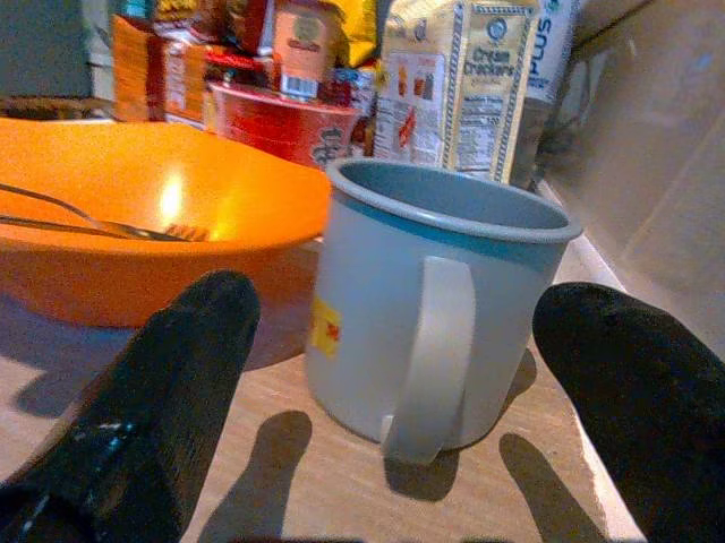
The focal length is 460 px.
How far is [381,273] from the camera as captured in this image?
116 mm

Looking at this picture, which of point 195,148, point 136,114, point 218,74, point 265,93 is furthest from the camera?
point 136,114

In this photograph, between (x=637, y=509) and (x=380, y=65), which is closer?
(x=637, y=509)

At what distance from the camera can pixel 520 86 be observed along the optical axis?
34.7cm

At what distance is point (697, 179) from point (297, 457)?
19.0 cm

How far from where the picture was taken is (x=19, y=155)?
0.732 feet

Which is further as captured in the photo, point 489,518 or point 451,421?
point 489,518

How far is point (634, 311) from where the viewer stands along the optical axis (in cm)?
7.8

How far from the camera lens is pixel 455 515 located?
12.5cm

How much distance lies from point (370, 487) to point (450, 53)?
29.8 centimetres

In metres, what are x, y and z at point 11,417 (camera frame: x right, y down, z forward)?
(-0.099, 0.043, 0.129)

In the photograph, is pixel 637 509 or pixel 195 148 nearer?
pixel 637 509

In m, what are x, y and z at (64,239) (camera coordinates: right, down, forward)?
(-0.071, -0.006, 0.108)

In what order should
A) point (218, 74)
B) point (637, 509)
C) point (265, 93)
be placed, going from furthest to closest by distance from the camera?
point (218, 74), point (265, 93), point (637, 509)

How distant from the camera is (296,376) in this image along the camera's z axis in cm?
16.6

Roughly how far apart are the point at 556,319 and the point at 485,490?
6.7cm

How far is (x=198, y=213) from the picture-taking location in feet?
0.821

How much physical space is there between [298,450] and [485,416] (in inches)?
2.28

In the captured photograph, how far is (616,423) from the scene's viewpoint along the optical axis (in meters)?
0.078

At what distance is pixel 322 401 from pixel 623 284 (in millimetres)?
171

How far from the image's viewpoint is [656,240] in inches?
8.28

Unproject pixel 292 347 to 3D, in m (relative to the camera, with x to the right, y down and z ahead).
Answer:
(-0.028, 0.033, 0.182)

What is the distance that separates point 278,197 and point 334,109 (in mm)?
150
